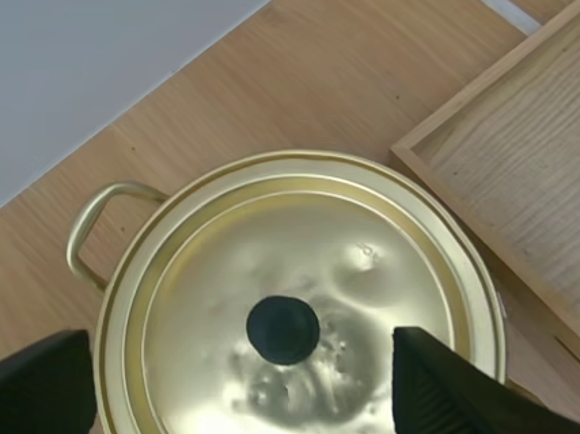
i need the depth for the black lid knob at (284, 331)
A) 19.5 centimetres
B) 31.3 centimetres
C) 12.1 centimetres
A)
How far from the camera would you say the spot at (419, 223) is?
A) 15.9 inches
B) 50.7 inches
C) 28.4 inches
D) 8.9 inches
D)
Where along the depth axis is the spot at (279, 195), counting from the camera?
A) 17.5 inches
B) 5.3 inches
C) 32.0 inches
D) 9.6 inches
D)
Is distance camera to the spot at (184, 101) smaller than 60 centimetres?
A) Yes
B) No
A)
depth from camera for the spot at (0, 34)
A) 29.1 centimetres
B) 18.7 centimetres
A)
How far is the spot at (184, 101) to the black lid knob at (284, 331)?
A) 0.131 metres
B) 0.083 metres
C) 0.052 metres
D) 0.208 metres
D)
